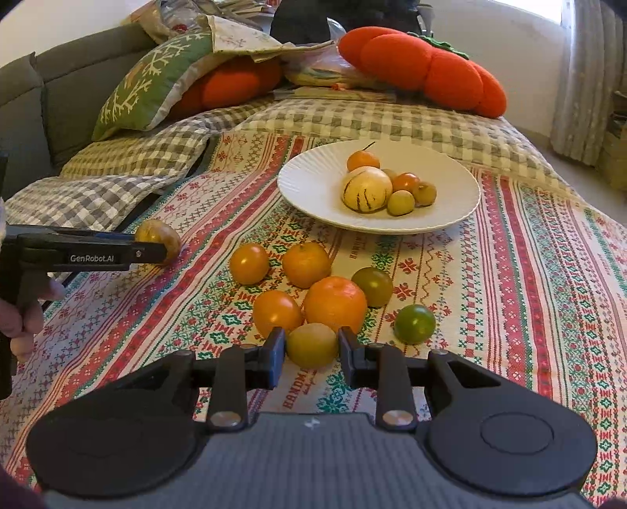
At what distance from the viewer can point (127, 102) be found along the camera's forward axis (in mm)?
430

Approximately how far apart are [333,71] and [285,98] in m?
0.15

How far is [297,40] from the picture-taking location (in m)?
0.87

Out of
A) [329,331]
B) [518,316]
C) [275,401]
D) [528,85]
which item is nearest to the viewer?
[329,331]

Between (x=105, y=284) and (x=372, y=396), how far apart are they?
28.3cm

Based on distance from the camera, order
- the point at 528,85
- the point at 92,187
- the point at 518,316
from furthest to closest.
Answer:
the point at 528,85, the point at 92,187, the point at 518,316

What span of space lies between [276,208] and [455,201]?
19.8cm

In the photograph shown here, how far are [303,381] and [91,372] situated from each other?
0.588ft

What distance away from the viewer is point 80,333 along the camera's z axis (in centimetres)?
21.1

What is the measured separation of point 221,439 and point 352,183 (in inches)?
10.52

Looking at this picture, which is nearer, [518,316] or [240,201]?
[518,316]

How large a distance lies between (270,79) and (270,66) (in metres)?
0.03

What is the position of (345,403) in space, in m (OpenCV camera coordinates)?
(0.021, 0.083, 0.161)

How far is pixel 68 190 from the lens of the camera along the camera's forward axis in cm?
33.6

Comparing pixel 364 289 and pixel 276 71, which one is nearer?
pixel 364 289

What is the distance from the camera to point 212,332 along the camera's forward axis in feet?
0.68

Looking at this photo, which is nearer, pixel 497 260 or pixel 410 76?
pixel 497 260

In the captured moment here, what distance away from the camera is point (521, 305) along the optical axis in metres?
0.20

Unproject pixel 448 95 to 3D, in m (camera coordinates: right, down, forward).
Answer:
(0.240, -0.298, 0.405)

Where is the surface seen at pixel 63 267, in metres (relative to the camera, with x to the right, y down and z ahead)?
(-0.160, 0.001, 0.138)

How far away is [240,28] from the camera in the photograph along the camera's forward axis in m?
0.48

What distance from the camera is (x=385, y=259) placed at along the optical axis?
25.2 cm

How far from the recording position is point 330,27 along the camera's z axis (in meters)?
0.55
